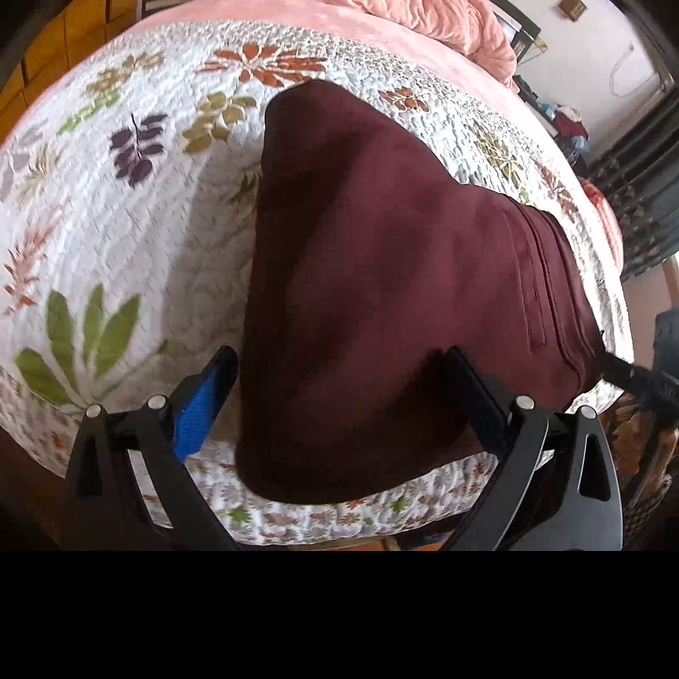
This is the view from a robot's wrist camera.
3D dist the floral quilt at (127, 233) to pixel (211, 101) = 0.150 m
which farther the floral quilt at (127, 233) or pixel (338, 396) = The floral quilt at (127, 233)
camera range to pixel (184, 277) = 0.130 m
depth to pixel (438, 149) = 0.257 m
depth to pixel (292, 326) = 0.090 m
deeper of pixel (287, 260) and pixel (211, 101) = Pixel (211, 101)
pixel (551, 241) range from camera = 0.174 m
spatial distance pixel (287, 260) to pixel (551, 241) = 0.221 m
